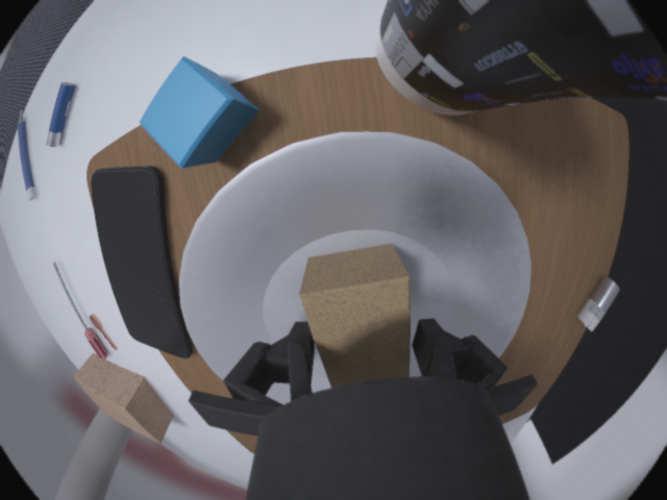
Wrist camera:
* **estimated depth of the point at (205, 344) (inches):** 4.8
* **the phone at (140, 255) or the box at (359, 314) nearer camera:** box
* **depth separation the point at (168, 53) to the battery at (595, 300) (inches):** 1.8
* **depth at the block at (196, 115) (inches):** 2.6
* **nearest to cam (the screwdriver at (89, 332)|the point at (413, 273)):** point at (413, 273)
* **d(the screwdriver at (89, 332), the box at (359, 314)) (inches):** 11.5
